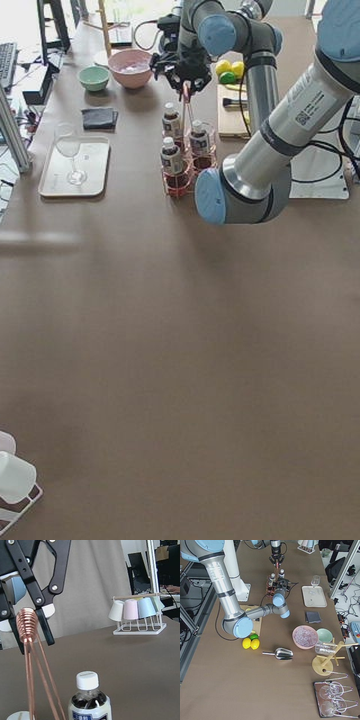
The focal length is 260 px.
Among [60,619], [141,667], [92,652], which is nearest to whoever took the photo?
[141,667]

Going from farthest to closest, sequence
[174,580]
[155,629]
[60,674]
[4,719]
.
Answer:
[174,580] > [155,629] > [60,674] > [4,719]

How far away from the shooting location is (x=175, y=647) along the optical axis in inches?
39.40

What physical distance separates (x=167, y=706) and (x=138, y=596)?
710mm

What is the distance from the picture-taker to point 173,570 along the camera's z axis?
2.219 meters

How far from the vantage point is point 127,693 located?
0.730 metres

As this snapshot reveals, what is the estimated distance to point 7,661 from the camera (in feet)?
3.952

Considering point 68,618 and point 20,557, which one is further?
point 68,618

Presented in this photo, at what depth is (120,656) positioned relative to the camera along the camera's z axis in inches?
40.00

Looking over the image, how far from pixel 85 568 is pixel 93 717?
1750 millimetres

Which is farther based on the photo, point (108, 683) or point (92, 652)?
point (92, 652)

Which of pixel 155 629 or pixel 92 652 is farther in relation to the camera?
pixel 155 629

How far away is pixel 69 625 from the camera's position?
2.049 m

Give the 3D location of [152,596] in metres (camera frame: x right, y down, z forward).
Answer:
(0.286, -0.153, 1.227)

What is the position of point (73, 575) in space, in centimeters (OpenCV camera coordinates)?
(-12.4, -41.6, 199.8)

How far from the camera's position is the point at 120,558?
1998 mm

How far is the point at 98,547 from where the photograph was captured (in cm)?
197.2

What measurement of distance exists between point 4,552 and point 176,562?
7.012 feet

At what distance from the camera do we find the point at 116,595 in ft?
6.725

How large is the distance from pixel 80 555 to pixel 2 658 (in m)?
1.051

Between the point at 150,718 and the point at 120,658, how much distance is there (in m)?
0.402

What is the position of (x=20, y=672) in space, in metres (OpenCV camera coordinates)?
(-0.277, 0.169, 1.033)

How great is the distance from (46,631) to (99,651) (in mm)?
868
